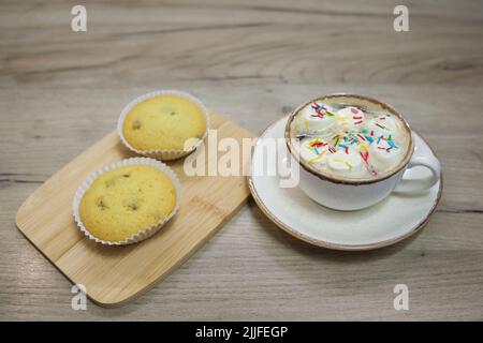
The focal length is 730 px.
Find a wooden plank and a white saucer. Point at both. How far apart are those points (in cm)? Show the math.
Wooden plank: at (138, 257), depth ≈ 53.3 cm
White saucer: at (340, 222), depth ≈ 54.4 cm
Offset in the image plane ≈ 15.2 cm
Depth offset = 54.4 − 53.3 = 1.1 cm
Distance = √(offset in the image plane² + depth offset²) = √(15.2² + 1.1²) = 15.2 cm
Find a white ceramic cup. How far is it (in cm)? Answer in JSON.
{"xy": [368, 187], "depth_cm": 51.3}
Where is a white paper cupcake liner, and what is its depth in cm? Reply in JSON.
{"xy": [115, 166], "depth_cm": 58.1}
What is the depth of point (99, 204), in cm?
54.3
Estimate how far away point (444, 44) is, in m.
0.73
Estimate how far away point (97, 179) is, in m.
0.57
